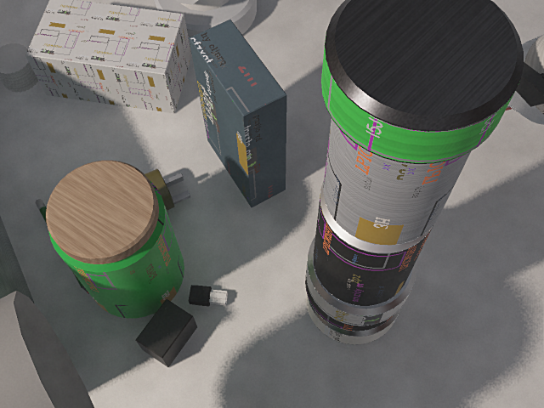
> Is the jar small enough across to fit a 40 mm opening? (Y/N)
N
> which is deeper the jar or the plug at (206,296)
That's the plug.
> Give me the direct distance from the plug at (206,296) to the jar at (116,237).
About 140 mm.
